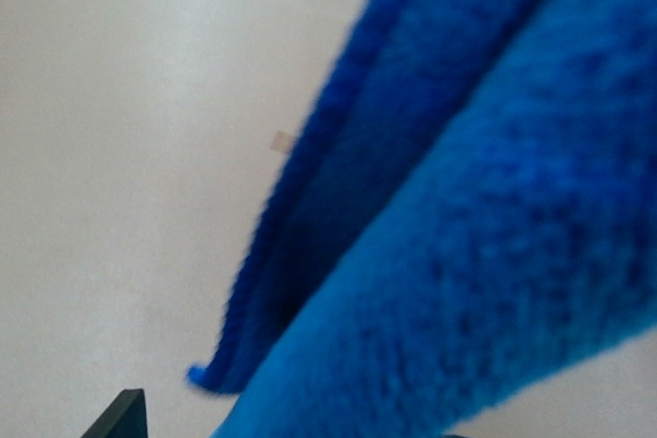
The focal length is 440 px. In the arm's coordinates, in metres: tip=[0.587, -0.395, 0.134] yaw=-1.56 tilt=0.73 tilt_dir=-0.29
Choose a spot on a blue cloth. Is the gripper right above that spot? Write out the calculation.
Blue cloth: pixel (455, 245)
Spot straight below the gripper: (271, 398)
Gap right in the picture: about 0.010 m
Gap up in the picture: about -0.001 m
Picture right, in the arm's axes = (cos(yaw), sin(yaw)) = (cos(-1.56), sin(-1.56)) = (0.011, -1.000)
Picture up, in the arm's axes = (-sin(yaw), cos(yaw)) = (1.000, 0.011)
Move = gap right * picture right + gap up * picture up = 0.010 * (0.011, -1.000) + (-0.001) * (1.000, 0.011) = (-0.001, -0.010) m
Target = tip + move = (0.587, -0.395) + (-0.001, -0.010) = (0.586, -0.405) m
Distance to move = sqrt((-0.001)^2 + (-0.010)^2) = 0.010 m
Lined up (within 0.02 m)? 0.010 < 0.02, so yes
